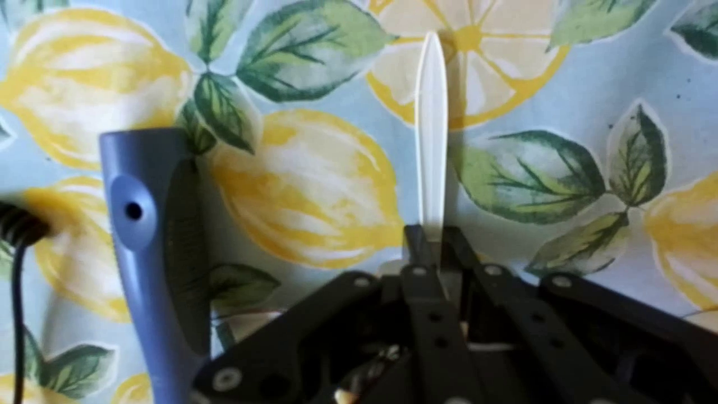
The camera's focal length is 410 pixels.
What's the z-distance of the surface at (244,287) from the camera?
Around 18.9 centimeters
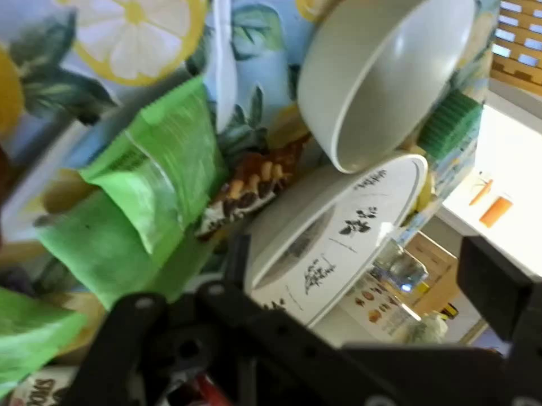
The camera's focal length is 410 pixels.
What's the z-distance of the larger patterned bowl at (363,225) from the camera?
Around 53.9 centimeters
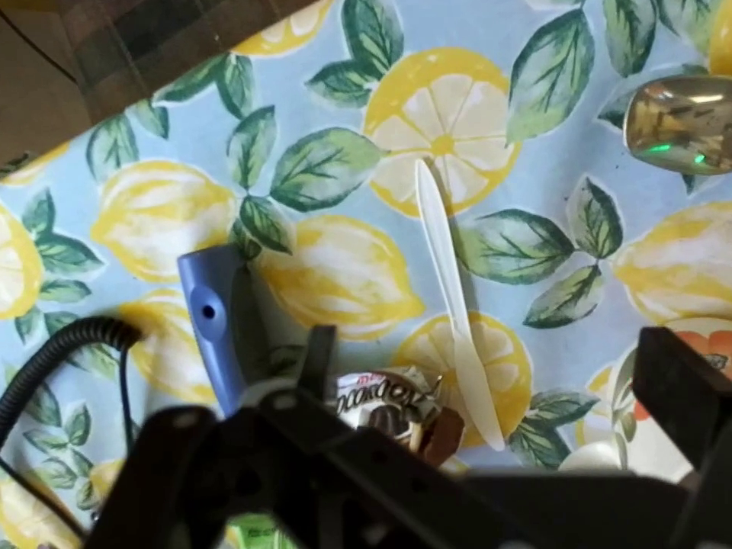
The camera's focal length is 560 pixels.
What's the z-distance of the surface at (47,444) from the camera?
Around 38.1 centimeters
